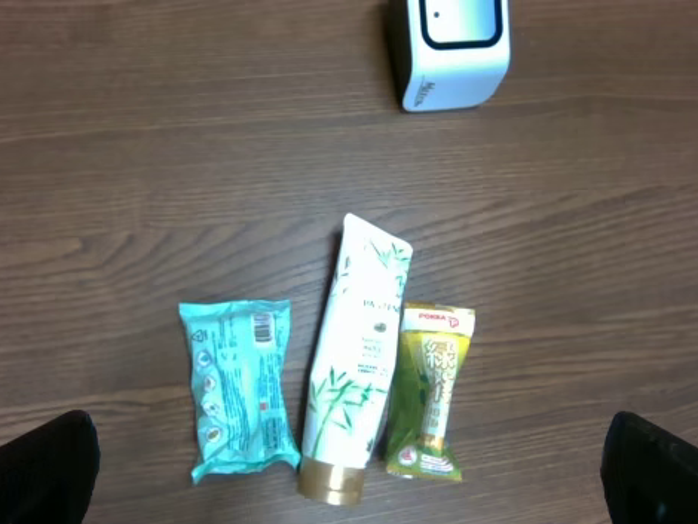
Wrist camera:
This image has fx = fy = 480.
[request] Is the pale green packet at (239, 328) located at the right of the gripper, in this picture? Answer yes or no.
[reply] no
[request] how far do I still have to push forward to be even with the pale green packet at (239, 328)
Use millimeters. Reply in plain English.
[reply] Along where the gripper points, the separation between its tips and the pale green packet at (239, 328) is 239 mm.
